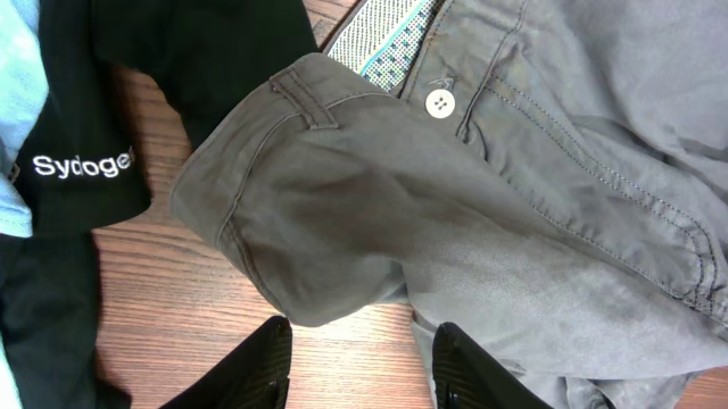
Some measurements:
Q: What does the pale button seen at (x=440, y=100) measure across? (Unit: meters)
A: 0.016m
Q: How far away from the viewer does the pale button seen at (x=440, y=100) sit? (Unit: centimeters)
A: 20.2cm
